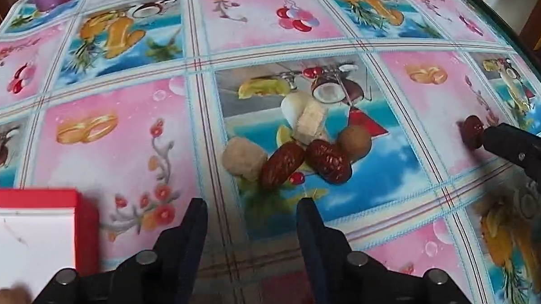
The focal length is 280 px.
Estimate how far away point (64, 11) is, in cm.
27.7
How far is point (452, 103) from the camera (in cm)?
19.3
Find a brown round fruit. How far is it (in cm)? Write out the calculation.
Pixel: (354, 139)
Endpoints: (345, 127), (366, 155)
Apparent span = √((366 − 345)² + (155 − 127)²) = 35 px
Physical span ≈ 2.0 cm
Depth = focal length × physical span ÷ apparent span = 280 × 2.0 ÷ 35 = 16.0 cm
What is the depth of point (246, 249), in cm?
13.3
